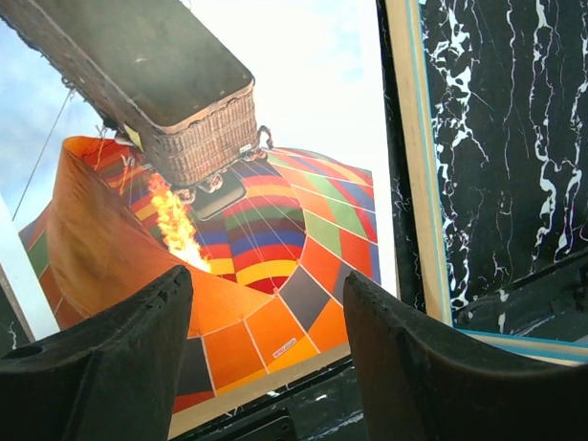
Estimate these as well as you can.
Query: Guess how far the surface at 359,89 is from the lens. Measure in cm.
Result: It's roughly 33 centimetres from the lens.
Query: Is the surface at 185,357 located more distant from the camera compared to the surface at 562,97? Write 1 for yes and 0 for no.
Result: 0
Query: How far into the scene is the surface at 572,86, counting from the camera? Measure in cm.
Result: It's 43 centimetres away.
Query: Tell me the distance between the camera and the surface at 31,248. Measure in cm.
Result: 26 centimetres.
Query: I want to know how far the surface at 572,86 is from the surface at 31,248. Measure in cm.
Result: 51 centimetres or so.
